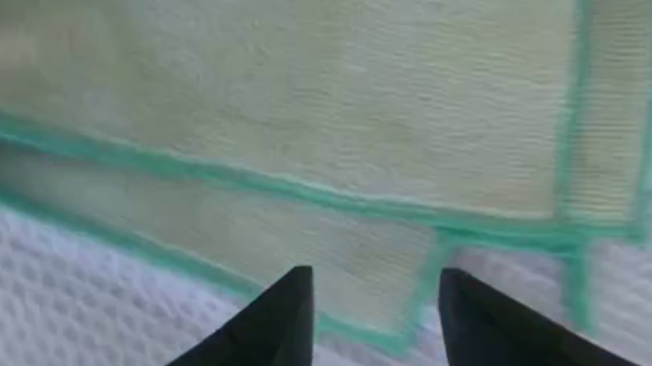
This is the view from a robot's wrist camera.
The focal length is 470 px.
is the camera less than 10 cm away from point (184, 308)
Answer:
nope
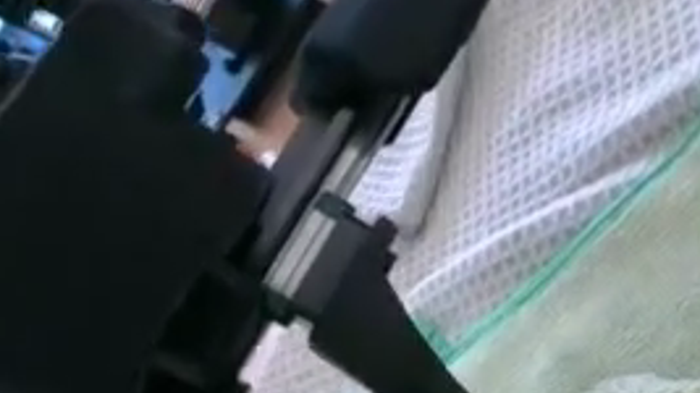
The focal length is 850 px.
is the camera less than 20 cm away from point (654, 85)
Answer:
nope
